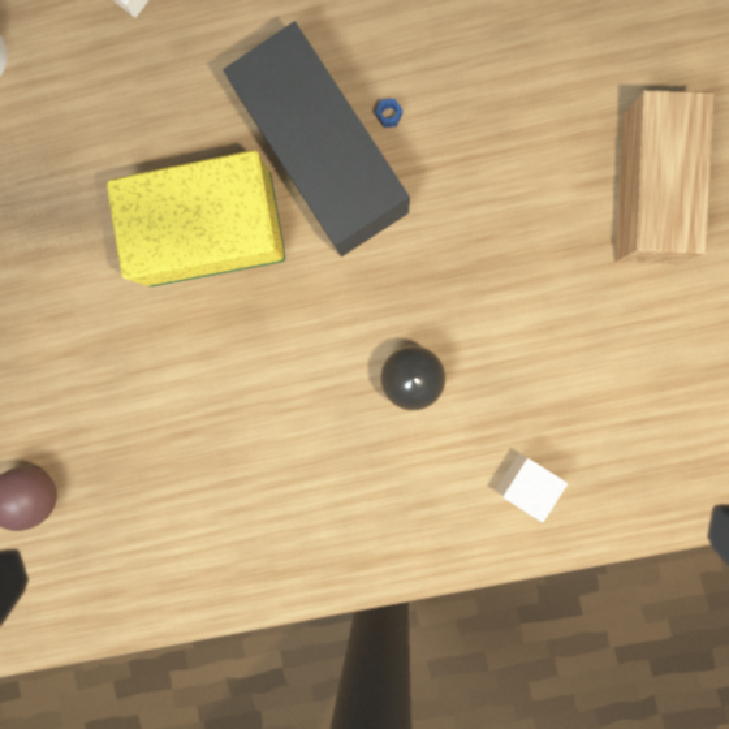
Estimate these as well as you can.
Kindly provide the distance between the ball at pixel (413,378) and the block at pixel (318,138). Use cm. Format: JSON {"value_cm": 16.4}
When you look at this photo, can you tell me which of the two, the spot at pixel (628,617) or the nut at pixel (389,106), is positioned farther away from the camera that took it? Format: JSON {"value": "spot at pixel (628,617)"}
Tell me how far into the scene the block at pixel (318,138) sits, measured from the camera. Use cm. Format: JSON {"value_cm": 37.9}
